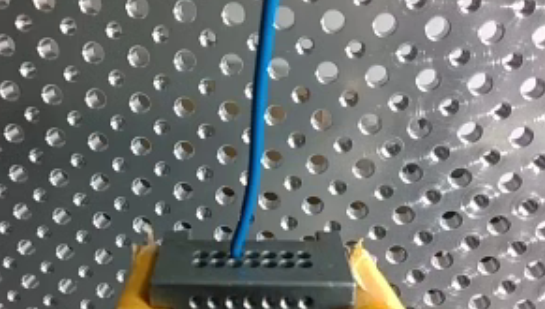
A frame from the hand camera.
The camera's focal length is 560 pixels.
- What's the depth of the spot at (472, 220) in this frame in centimetres? Round it.
- 25 cm.
- what depth is the spot at (44, 6) at
I need it in centimetres. Round it.
- 24 cm.
- Tell me the distance from the camera to the spot at (354, 216). I need it in centimetres. Round it.
- 26 cm.
- What is the Euclidean distance between the spot at (472, 220) and the spot at (403, 216) in centimetres? Round it.
- 3 cm.
